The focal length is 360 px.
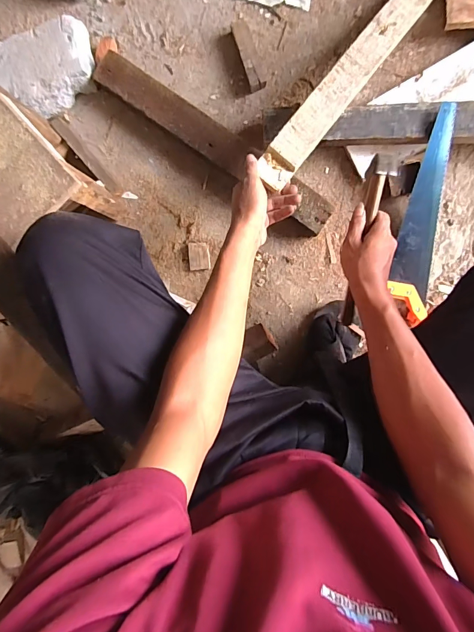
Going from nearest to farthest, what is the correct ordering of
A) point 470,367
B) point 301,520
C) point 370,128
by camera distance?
point 301,520, point 470,367, point 370,128

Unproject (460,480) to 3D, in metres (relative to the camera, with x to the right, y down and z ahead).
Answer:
(0.209, 0.154, 0.339)

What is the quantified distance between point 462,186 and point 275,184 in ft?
1.296

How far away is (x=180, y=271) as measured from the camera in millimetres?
727

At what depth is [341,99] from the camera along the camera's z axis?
0.556 metres

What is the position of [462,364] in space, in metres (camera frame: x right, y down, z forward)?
(0.285, 0.061, 0.458)

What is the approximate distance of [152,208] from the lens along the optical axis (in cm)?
71.9

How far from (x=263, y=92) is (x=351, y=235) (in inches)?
14.35

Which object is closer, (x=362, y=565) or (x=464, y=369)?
(x=362, y=565)

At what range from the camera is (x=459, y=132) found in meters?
0.617

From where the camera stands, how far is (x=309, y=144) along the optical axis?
0.539 metres

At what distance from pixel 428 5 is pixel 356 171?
28.9cm

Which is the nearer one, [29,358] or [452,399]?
[452,399]

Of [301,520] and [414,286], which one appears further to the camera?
[414,286]

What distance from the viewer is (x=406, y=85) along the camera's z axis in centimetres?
65.5

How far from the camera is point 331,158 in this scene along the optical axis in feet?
2.259

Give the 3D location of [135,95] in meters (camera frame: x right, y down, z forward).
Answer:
(-0.182, -0.397, 0.652)

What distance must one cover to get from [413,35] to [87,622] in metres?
0.910

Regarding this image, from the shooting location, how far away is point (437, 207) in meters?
0.659

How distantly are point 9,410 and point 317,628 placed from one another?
0.756 meters

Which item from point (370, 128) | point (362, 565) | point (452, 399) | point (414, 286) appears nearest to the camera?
point (362, 565)

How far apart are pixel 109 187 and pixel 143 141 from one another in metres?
0.115

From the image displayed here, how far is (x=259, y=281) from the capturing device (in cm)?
71.9
